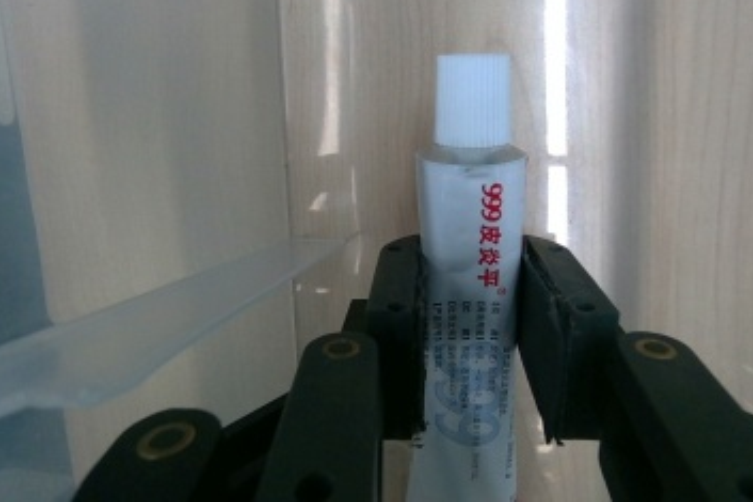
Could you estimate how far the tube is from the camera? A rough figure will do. 9 centimetres
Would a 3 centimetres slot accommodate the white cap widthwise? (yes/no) yes
